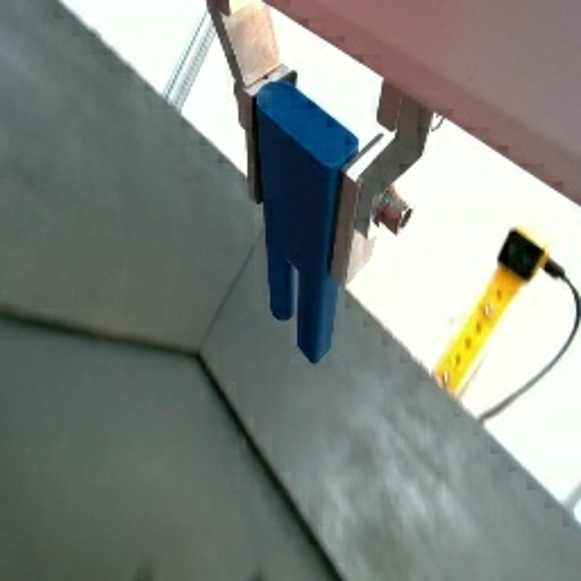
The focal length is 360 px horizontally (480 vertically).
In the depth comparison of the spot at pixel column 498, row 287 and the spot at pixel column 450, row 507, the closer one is the spot at pixel column 450, row 507.
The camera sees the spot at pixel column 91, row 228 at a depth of 30.7 centimeters.
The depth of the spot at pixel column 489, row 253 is 47.8 centimeters.
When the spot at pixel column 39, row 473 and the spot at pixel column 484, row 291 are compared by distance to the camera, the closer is the spot at pixel column 39, row 473.
